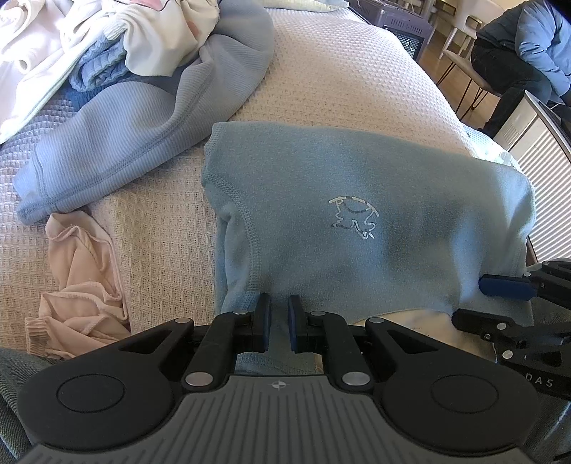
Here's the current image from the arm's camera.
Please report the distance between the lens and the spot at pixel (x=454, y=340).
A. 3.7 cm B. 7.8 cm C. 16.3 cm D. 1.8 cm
C
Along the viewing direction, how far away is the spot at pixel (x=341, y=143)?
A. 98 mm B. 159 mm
B
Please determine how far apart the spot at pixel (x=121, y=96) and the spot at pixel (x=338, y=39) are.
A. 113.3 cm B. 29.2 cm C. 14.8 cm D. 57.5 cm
B
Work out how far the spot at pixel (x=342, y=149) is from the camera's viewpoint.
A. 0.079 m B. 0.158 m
B
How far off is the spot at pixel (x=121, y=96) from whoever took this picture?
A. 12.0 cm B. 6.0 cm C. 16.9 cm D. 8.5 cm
C
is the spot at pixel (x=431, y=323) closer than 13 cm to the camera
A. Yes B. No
B
